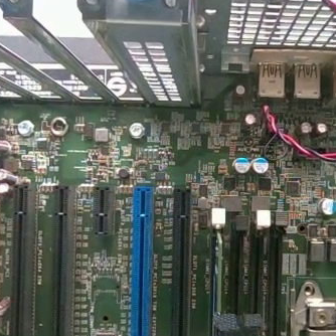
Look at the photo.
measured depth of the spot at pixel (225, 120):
8 in
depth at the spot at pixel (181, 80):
6 in
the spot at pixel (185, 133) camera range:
8 in
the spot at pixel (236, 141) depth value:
8 in
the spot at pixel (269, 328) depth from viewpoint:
8 in
